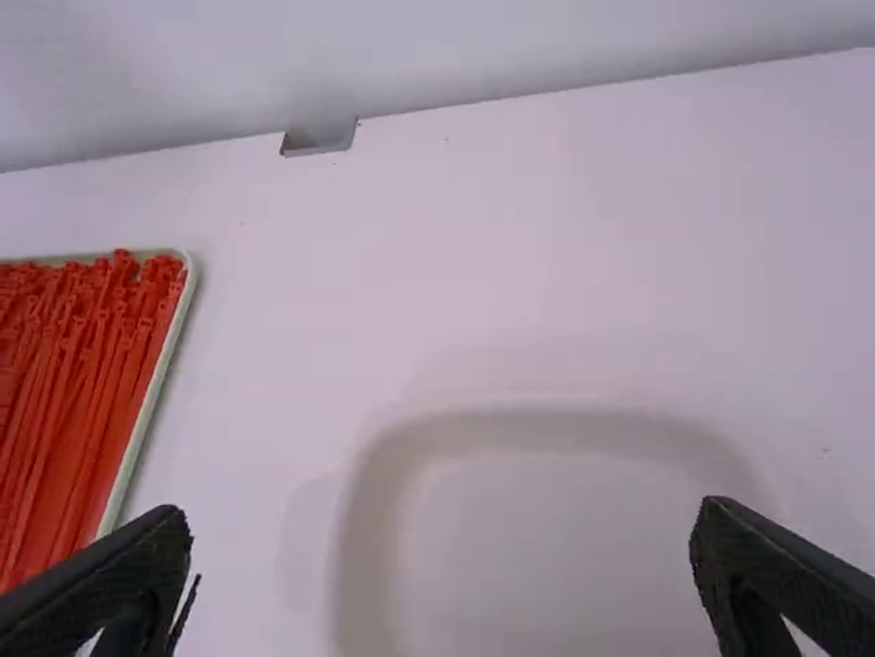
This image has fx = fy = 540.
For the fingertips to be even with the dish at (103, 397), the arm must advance 0.231 m.
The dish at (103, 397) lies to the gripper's left.
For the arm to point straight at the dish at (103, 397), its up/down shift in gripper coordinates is 0.121 m down.
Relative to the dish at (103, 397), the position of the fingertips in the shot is lower.
